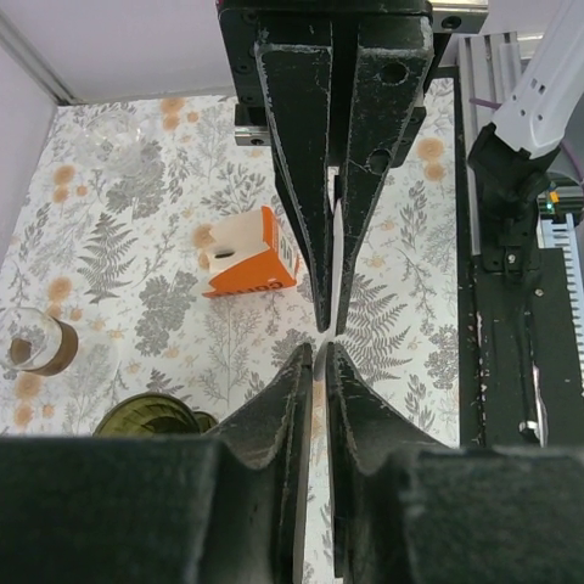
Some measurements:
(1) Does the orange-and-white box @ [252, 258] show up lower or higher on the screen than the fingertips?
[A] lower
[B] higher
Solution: [B] higher
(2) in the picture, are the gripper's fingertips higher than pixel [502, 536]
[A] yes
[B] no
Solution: [A] yes
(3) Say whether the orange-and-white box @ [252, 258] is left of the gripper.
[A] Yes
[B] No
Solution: [A] Yes
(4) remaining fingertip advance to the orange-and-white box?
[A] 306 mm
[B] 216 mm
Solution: [A] 306 mm
